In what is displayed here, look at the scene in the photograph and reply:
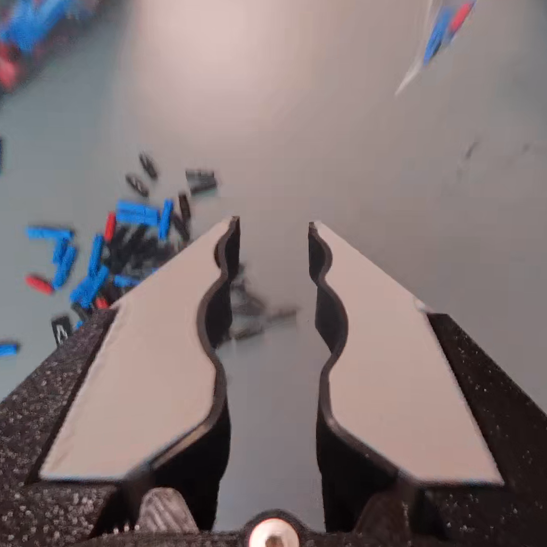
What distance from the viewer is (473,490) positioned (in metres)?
0.062

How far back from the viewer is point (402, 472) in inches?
2.52

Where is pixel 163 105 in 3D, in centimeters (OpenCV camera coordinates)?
(-6.8, -10.4, 26.7)

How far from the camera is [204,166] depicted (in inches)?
10.11

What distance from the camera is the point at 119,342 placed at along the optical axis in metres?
0.087

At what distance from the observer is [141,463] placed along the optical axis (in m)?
0.065

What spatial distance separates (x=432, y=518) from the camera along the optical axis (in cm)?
6.2

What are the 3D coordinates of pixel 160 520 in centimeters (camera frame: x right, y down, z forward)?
(-1.5, 3.3, 5.8)

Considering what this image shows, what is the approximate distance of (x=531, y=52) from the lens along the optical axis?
0.921 feet

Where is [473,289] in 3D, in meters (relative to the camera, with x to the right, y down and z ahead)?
(0.113, 0.009, 0.238)

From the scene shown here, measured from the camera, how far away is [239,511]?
0.208 m

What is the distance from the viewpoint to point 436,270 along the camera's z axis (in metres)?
0.241
